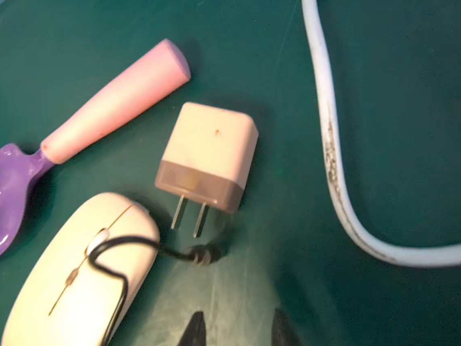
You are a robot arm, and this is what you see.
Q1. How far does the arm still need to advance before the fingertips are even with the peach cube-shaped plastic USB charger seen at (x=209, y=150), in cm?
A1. approx. 6.2 centimeters

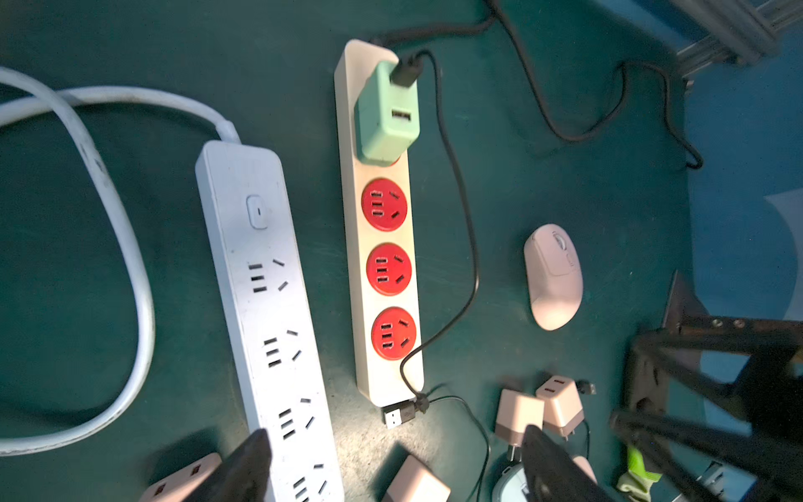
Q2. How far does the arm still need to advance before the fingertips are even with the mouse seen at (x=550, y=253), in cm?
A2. approx. 20.1 centimeters

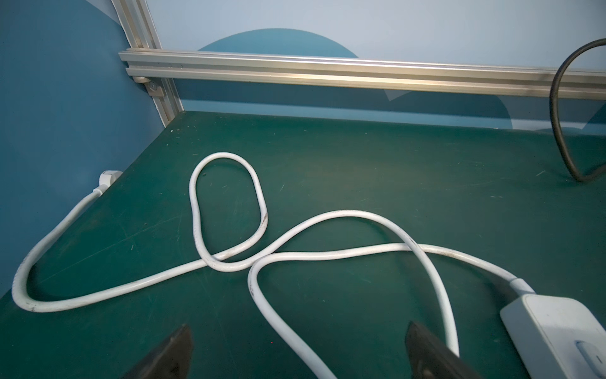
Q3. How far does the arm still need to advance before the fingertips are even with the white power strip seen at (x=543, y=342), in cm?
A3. approx. 1.5 centimeters

